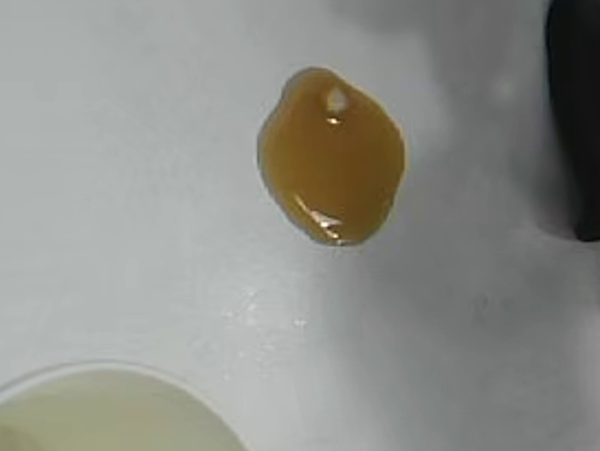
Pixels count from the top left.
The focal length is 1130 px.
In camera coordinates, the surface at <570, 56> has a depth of 13 inches.
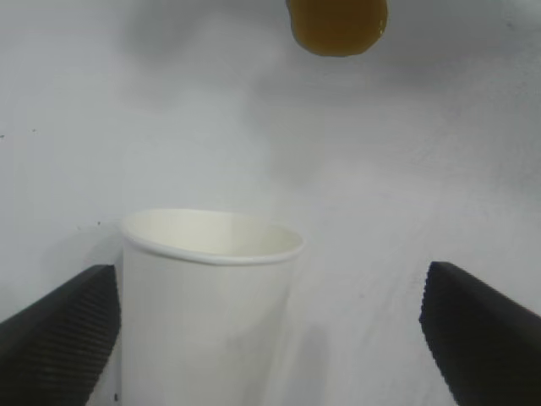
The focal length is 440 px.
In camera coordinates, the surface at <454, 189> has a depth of 7 inches.
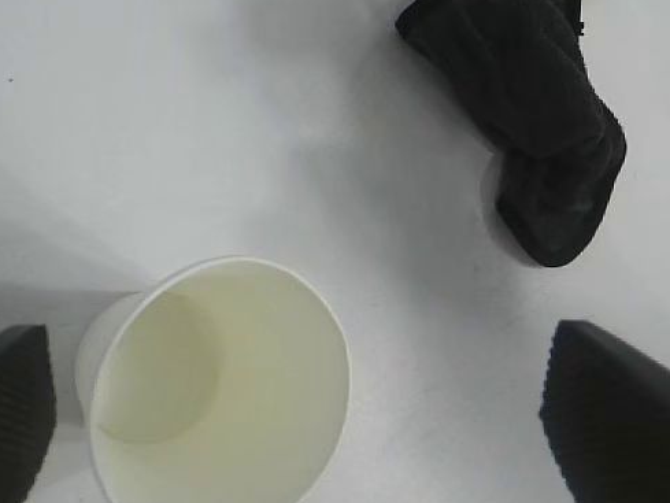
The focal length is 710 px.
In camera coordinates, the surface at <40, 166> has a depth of 9 inches.
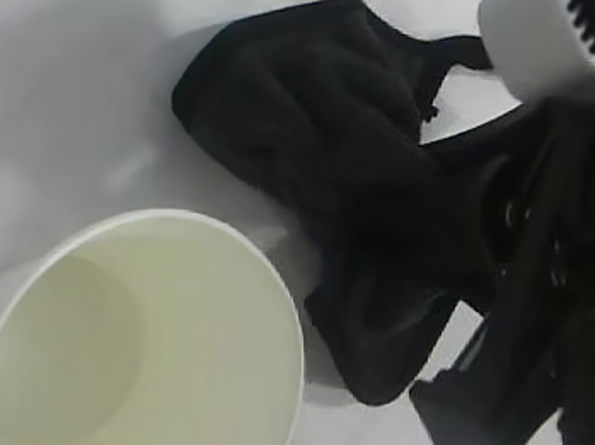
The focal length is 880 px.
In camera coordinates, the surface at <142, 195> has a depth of 10 inches.
